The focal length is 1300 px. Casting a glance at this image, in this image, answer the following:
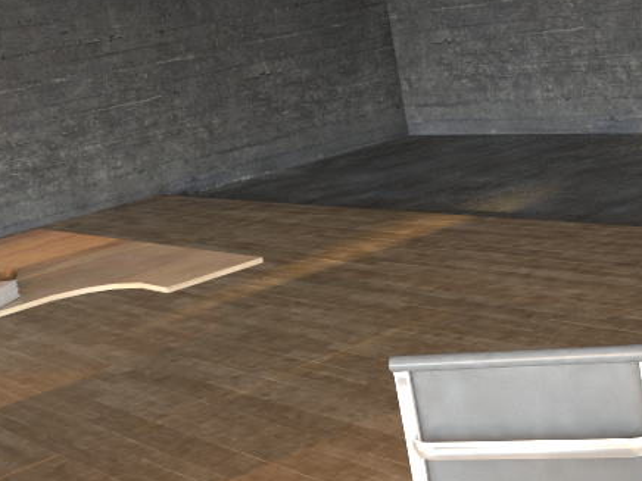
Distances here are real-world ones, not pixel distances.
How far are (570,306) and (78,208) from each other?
653 cm

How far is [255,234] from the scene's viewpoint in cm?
911

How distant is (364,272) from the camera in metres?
7.34

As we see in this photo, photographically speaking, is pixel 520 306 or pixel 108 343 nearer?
pixel 520 306

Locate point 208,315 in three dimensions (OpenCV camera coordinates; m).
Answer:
(-0.59, 0.39, 7.04)

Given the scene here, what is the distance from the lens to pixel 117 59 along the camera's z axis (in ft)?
38.2

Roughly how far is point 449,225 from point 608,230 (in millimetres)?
1236

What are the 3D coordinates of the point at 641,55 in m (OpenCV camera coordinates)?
(2.69, -1.55, 10.69)

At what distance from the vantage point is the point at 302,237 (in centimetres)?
869

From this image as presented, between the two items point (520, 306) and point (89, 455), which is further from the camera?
point (520, 306)

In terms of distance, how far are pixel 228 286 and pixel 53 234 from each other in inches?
74.5

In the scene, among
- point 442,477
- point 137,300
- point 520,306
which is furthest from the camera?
point 137,300

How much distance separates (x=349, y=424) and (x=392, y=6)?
29.1 feet

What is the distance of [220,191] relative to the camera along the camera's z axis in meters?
12.0

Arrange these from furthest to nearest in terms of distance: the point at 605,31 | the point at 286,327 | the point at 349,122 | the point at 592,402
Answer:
1. the point at 349,122
2. the point at 605,31
3. the point at 286,327
4. the point at 592,402

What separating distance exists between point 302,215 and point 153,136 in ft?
9.36

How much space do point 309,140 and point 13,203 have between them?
305cm

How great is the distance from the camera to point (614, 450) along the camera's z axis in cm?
200

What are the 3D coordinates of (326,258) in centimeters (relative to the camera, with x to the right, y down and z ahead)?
(3, 10, 791)

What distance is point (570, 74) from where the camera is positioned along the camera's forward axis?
1142cm

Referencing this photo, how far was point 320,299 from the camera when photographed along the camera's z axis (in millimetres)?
6927

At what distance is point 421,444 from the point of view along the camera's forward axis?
7.04 ft

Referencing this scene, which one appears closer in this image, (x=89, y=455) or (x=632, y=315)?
(x=89, y=455)
